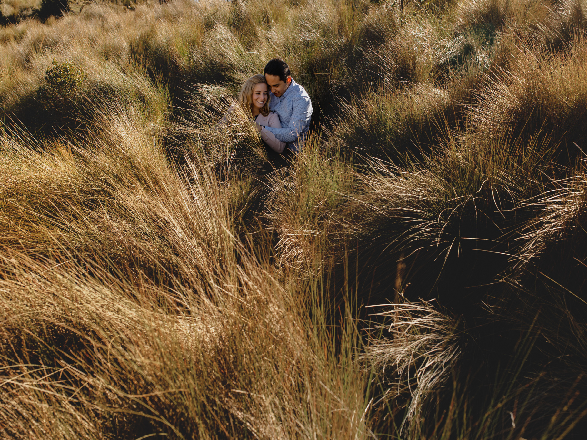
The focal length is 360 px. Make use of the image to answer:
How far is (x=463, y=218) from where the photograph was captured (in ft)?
6.11

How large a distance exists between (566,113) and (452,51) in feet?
6.84

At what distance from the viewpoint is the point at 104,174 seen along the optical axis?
2.55 m

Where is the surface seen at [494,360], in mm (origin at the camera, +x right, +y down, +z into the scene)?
(845, 590, 1475)

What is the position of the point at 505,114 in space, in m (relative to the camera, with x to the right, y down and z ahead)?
(1.45, -0.72, 2.40)

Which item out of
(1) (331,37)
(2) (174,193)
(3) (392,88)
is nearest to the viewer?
(2) (174,193)

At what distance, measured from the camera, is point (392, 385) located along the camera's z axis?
1.48 m

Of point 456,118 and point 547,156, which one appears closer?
point 547,156

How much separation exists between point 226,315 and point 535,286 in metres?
1.32

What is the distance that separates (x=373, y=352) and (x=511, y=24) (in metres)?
4.35

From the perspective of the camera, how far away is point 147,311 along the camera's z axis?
4.29 feet

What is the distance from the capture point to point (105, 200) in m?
2.41

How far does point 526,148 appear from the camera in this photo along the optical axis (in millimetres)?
1940

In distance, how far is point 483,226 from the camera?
71.8 inches

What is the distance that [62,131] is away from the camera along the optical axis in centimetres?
435

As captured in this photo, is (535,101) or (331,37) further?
(331,37)

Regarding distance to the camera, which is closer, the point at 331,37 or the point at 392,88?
the point at 392,88

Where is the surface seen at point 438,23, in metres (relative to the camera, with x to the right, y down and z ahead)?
(1.90, -2.57, 4.61)

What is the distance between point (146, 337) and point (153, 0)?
17086 millimetres

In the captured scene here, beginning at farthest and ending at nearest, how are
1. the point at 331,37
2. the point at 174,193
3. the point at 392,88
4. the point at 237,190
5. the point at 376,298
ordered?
the point at 331,37
the point at 392,88
the point at 237,190
the point at 174,193
the point at 376,298

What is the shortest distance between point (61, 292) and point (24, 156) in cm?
208

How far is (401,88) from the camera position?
360 centimetres

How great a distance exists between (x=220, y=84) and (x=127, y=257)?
11.4 feet
